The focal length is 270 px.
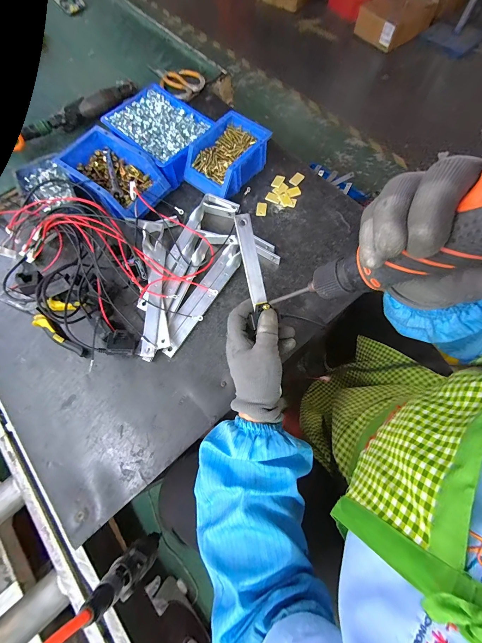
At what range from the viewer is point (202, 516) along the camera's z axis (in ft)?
1.014

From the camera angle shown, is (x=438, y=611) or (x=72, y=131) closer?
(x=438, y=611)

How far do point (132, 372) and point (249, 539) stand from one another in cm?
27.9

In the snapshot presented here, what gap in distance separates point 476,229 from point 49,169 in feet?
2.244

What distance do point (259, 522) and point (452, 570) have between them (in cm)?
16.2

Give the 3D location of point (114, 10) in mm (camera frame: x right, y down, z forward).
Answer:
(-362, -886, 772)

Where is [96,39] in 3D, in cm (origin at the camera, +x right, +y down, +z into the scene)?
(-39.3, -76.5, 73.4)

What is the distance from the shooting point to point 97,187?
1.542 feet

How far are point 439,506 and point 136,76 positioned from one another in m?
0.977

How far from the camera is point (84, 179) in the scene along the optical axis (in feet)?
1.575

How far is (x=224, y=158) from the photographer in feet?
1.723

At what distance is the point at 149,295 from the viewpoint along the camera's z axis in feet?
1.488

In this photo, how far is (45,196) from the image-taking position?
51.9cm

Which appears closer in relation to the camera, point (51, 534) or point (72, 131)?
point (51, 534)

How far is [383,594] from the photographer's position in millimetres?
183

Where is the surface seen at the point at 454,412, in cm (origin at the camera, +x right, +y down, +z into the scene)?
(18.4, 7.8, 23.4)

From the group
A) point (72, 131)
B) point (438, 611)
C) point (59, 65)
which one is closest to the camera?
point (438, 611)

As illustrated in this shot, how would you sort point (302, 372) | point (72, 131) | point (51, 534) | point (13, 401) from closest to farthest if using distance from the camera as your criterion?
point (51, 534) < point (13, 401) < point (72, 131) < point (302, 372)

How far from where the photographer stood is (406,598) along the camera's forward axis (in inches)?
6.84

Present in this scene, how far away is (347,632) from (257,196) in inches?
23.22

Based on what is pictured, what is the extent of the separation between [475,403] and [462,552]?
0.361 ft

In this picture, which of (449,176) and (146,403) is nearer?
(449,176)

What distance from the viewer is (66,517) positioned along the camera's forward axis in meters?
0.367
